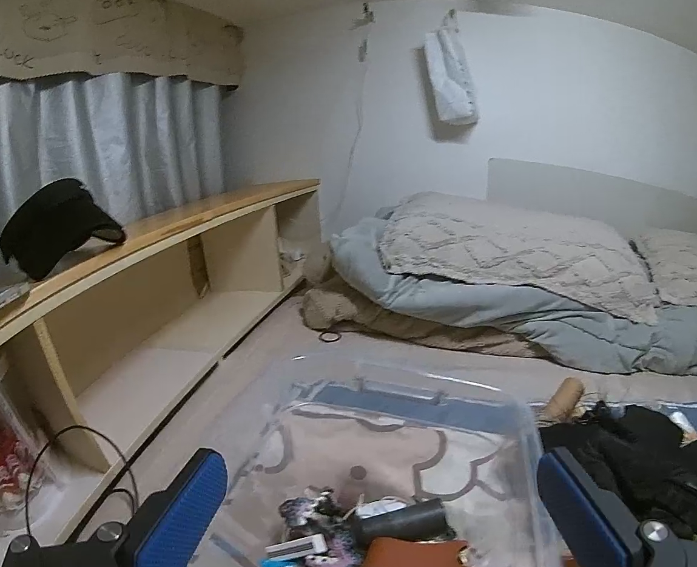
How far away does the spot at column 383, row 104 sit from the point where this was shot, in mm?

Roughly 1120 mm.

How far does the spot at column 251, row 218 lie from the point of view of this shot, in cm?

Roughly 98.3 cm.

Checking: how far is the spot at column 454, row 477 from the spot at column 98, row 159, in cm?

Roughly 95.4 cm.

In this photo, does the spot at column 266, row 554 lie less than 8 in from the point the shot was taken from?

Nope.

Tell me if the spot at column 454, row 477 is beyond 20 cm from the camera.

Yep.

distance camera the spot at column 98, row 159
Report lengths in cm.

Roughly 69.0 cm.

